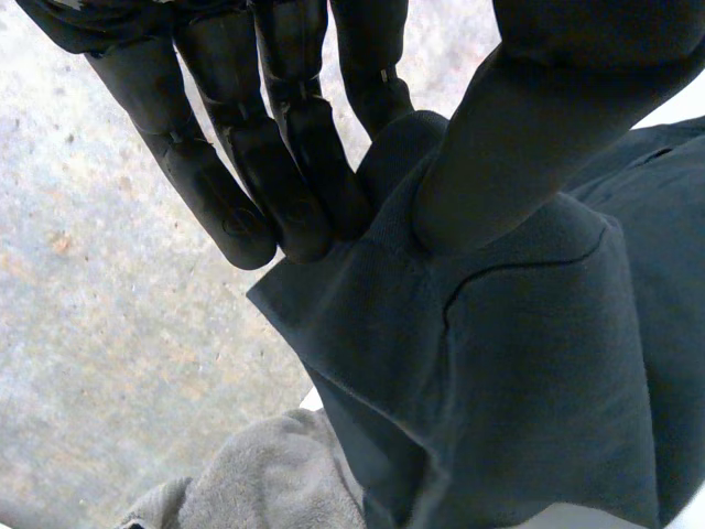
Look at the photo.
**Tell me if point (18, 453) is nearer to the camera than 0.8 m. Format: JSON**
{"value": true}

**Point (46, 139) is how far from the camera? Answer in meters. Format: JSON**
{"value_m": 0.560}

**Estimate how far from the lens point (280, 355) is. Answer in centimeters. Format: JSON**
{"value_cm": 67.3}

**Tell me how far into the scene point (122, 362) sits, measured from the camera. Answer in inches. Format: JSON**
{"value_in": 23.6}

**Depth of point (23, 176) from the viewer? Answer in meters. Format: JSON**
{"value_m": 0.555}

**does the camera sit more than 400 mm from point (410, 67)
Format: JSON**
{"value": true}

